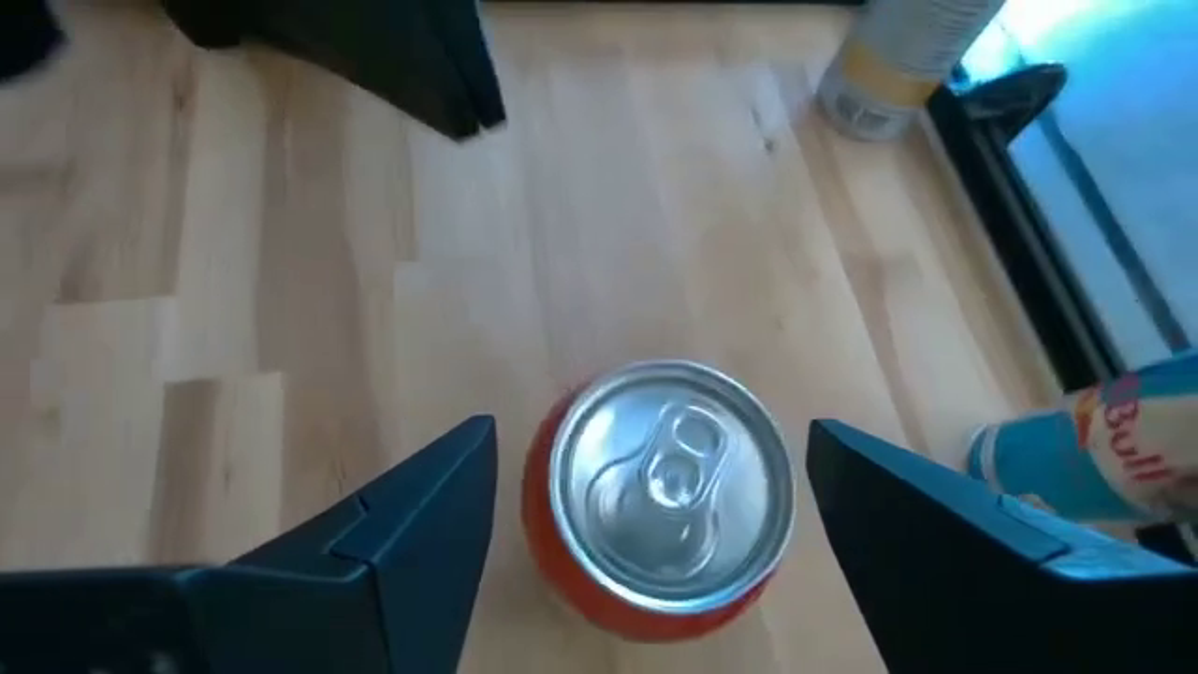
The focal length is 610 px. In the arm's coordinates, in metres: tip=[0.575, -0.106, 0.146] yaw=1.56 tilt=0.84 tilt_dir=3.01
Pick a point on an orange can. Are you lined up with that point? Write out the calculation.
Orange can: pixel (659, 482)
Spot straight below the gripper: (647, 475)
Error right in the picture: about 0.003 m
Error up in the picture: about -0.002 m
Picture right, in the arm's axes = (cos(yaw), sin(yaw)) = (cos(1.56), sin(1.56)) = (0.011, 1.000)
Picture up, in the arm's axes = (-sin(yaw), cos(yaw)) = (-1.000, 0.011)
Move = error right * picture right + error up * picture up = 0.003 * (0.011, 1.000) + (-0.002) * (-1.000, 0.011) = (0.002, 0.003) m
Goal = tip + move = (0.575, -0.106) + (0.002, 0.003) = (0.577, -0.103) m
Length of the move = sqrt(0.002^2 + 0.003^2) = 0.004 m
Lined up (within 0.02 m)? 0.004 < 0.02, so yes
